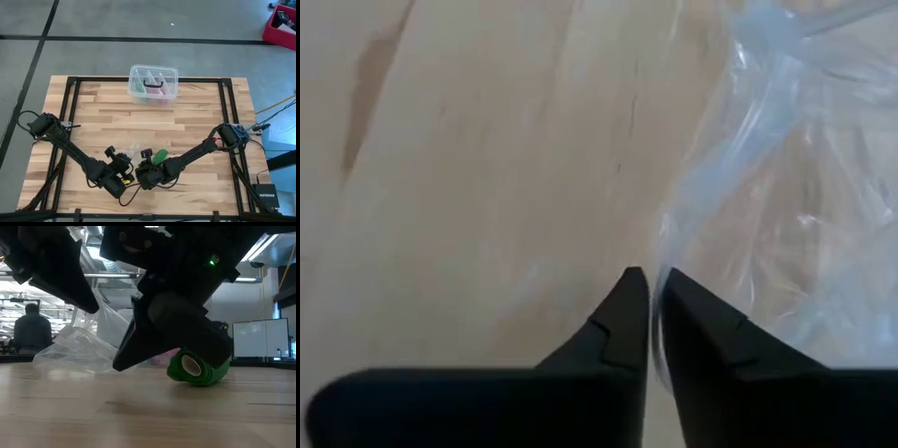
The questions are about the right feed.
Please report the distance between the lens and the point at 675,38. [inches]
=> It's 6.0 inches away.
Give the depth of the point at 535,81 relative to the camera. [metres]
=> Around 0.124 metres.
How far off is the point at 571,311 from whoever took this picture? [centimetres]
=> It's about 11.5 centimetres away.
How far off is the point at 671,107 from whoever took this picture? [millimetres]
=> It's 145 millimetres away.
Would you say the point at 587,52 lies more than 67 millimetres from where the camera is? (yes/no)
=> Yes
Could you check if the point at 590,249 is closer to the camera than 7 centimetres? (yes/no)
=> No
